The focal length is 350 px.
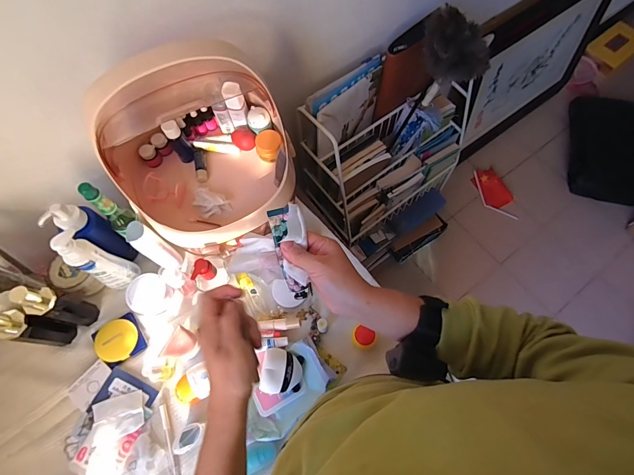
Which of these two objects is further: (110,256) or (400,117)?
(400,117)

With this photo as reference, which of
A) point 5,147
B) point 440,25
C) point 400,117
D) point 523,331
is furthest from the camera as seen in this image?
point 400,117

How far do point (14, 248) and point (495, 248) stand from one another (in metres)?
1.601

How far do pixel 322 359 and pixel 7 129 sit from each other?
628mm

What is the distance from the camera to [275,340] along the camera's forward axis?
66.7 cm

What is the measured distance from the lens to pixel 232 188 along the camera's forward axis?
70.2cm

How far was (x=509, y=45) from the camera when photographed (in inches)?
49.47

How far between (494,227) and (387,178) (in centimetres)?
76.5

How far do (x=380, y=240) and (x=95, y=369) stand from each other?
3.095 feet

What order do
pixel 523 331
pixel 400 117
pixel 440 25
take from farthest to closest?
pixel 400 117
pixel 440 25
pixel 523 331

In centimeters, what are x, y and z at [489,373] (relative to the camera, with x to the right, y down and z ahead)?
(20.1, 15.8, 40.1)

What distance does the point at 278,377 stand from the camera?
24.84 inches

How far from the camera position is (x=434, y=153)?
113.8 centimetres

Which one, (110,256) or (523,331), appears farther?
(110,256)

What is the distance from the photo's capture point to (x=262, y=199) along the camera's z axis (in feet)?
2.247

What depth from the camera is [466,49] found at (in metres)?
0.749

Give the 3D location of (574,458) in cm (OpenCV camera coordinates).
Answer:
(16.1, 13.8, 21.3)

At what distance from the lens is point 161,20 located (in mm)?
554

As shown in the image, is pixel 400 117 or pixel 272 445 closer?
pixel 272 445

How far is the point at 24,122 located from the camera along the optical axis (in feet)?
1.840

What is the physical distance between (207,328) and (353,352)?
38.6cm

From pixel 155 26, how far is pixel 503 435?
676mm

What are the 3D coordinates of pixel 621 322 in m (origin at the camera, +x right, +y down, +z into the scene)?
(1.332, 0.372, 1.485)
